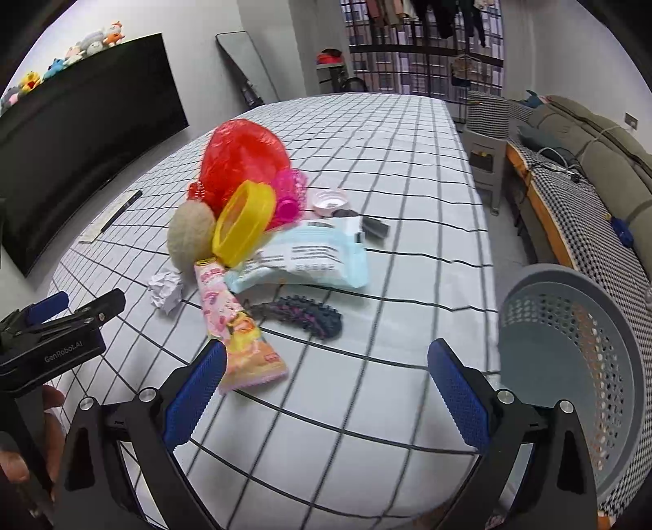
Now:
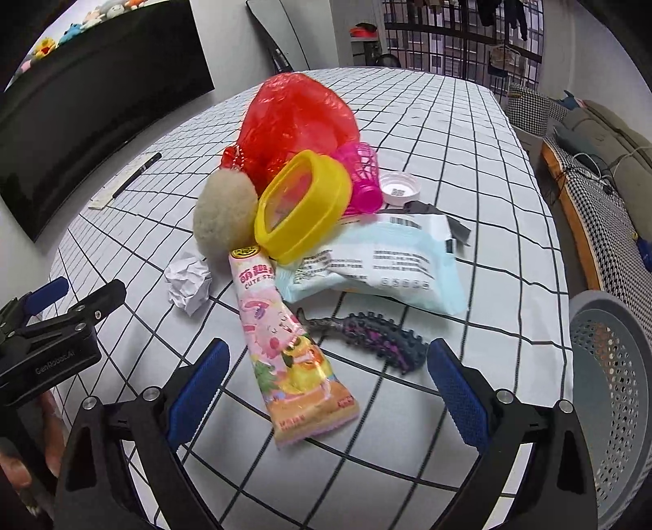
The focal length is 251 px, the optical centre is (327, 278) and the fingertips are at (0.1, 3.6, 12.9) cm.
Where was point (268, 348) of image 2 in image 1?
[218, 324]
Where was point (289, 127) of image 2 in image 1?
[238, 163]
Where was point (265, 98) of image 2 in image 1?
[216, 143]
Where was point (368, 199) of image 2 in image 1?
[286, 210]
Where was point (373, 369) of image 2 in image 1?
[301, 339]
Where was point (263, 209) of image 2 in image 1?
[219, 229]
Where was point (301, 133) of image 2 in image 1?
[247, 167]
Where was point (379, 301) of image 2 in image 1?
[307, 289]
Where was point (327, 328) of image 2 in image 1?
[263, 310]
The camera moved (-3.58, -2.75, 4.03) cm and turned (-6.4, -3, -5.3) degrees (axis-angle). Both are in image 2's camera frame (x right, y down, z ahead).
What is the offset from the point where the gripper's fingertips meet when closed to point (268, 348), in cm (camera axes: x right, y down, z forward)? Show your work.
Match in image 1: (218, 324)
Lens distortion: small
Corrected for the turn = (218, 324) rotated by (6.4, 3, 5.3) degrees = (232, 286)
Parallax in y = 286 − 348 = -62 px
Pixels from centre = 286 − 278 = 8 px
Depth = (focal length × move down − pixels from centre × move ahead) / parallax = (251 × (-2.75) − 8 × 4.03) / (-62) = (-690.25 − 32.24) / (-62) = -722.49 / (-62) = 11.7 cm
Right of the camera ≈ -2.9 cm
Down from the camera ≈ 3.4 cm
Offset = (right, down, depth) − fingertips = (-2.9, 3.4, 11.7) − (0.1, 3.6, 12.9) = (-3.0, -0.2, -1.2) cm
Between the fingers? maybe
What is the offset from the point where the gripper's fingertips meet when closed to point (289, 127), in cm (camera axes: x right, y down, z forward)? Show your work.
Match in image 1: (238, 163)
Lens distortion: too large to triangulate
Estimated depth ≈ 15.3 cm
Right of the camera ≈ -2.6 cm
Down from the camera ≈ -10.7 cm
Offset = (right, down, depth) − fingertips = (-2.6, -10.7, 15.3) − (0.1, 3.6, 12.9) = (-2.7, -14.3, 2.4) cm
Between the fingers? no
